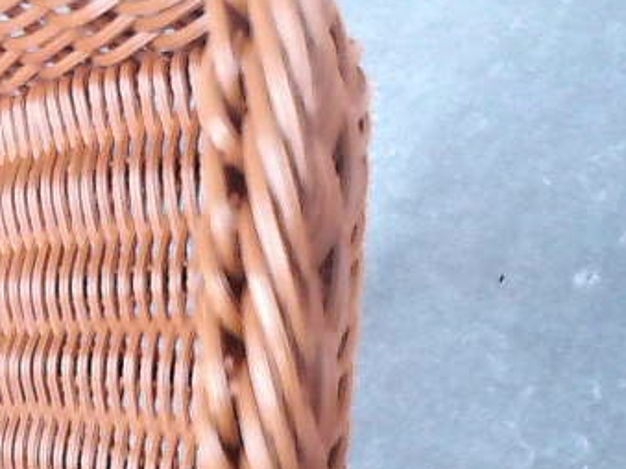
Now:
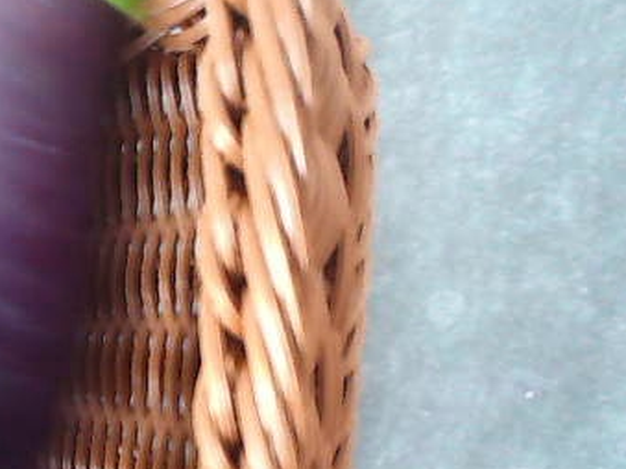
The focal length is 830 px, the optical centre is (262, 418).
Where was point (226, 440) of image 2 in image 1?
moved
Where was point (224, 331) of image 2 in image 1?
moved
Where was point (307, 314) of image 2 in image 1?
moved
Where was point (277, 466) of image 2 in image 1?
moved
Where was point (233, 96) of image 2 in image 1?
moved
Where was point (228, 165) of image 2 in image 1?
moved
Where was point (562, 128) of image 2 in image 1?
out of view
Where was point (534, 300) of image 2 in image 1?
out of view
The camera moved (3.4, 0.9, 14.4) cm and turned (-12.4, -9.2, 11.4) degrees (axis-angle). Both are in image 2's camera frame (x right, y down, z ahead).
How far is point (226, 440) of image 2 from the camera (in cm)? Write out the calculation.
Match in image 1: it moved, so can't triangulate
Depth by eye ≈ 10.8 cm
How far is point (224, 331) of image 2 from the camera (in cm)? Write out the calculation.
Match in image 1: it moved, so can't triangulate
Depth by eye ≈ 11.0 cm
